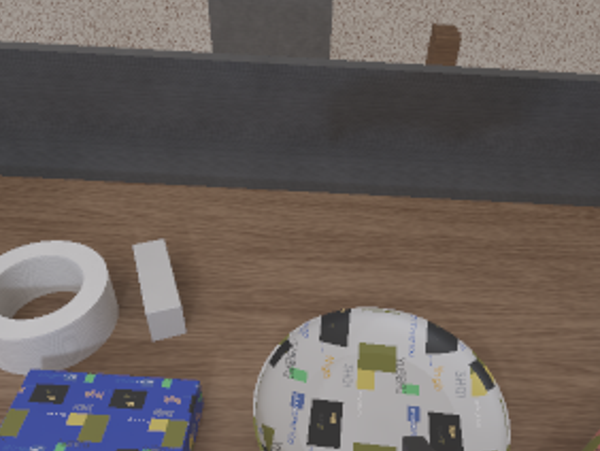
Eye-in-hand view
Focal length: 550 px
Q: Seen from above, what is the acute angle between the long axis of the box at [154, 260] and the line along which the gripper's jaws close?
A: 72 deg
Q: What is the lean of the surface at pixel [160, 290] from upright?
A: 90 deg
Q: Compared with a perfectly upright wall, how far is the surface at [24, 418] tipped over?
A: 90 deg
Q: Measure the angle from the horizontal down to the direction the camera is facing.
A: 40 deg
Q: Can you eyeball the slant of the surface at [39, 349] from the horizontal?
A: 90 deg
